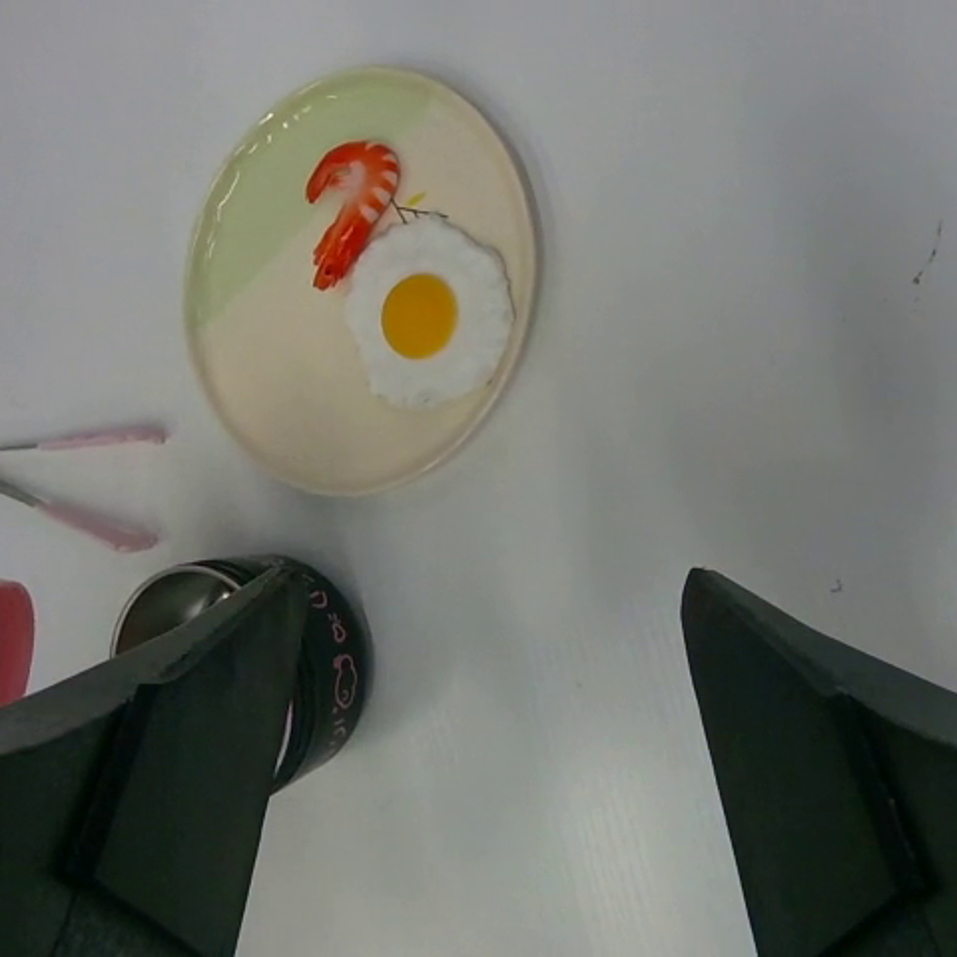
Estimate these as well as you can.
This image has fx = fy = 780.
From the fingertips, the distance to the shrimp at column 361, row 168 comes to 0.290 m.
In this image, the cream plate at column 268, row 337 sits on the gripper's left.
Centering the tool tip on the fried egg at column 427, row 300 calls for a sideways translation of 0.031 m left.
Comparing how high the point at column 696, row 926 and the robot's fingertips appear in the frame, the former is lower.
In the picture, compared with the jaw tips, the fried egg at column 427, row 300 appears higher.
